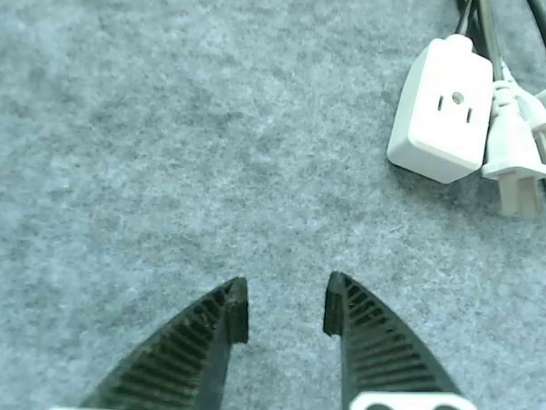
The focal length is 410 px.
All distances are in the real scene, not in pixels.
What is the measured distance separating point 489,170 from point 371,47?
0.067 meters

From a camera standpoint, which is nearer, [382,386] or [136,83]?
[382,386]

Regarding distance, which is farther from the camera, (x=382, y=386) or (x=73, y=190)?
(x=73, y=190)

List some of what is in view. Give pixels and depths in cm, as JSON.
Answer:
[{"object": "white plug", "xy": [511, 150], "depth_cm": 14.2}, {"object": "white socket", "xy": [439, 109], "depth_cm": 14.4}]

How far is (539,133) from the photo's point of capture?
0.513 feet

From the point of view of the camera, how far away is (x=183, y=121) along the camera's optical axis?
0.475 ft

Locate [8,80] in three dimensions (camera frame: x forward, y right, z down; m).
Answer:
(0.137, -0.087, -0.041)

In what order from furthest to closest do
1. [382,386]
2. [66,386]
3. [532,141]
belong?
[532,141]
[66,386]
[382,386]

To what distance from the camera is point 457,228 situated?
157 millimetres

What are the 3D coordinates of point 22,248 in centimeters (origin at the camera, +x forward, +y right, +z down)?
(13.0, -7.8, 1.4)

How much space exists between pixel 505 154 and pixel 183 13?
0.127 m

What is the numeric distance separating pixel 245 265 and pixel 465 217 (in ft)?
0.291

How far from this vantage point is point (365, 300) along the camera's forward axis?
111mm

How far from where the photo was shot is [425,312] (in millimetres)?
149

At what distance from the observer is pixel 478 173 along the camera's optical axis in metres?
0.164

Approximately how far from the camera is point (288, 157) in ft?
0.491

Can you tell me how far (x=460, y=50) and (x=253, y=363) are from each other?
0.136m

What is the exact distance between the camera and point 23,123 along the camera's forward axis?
0.136 meters
